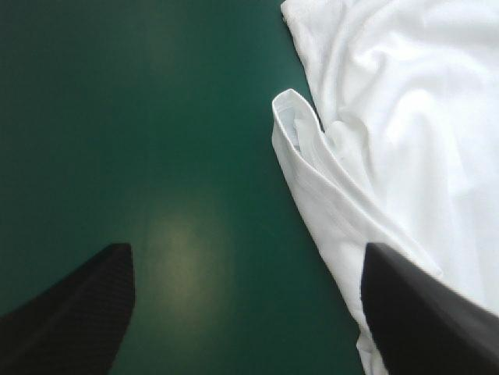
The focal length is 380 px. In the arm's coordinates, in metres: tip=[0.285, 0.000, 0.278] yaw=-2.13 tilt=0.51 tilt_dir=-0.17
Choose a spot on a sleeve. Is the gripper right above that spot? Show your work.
Sleeve: at (300, 126)
Spot straight below the gripper: (300, 230)
Error right in the picture ~ 0.005 m
Error up in the picture ~ 0.084 m
Picture right, in the arm's axes = (cos(yaw), sin(yaw)) = (cos(-2.13), sin(-2.13)) = (-0.531, -0.848)
Picture up, in the arm's axes = (-sin(yaw), cos(yaw)) = (0.848, -0.531)
Move = error right * picture right + error up * picture up = 0.005 * (-0.531, -0.848) + 0.084 * (0.848, -0.531) = (0.069, -0.049) m
Target = tip + move = (0.285, 0.000) + (0.069, -0.049) = (0.354, -0.049) m
Distance to move = sqrt(0.069**2 + (-0.049)**2) = 0.085 m
Lined up (within 0.02 m)? 0.085 >= 0.02, so no
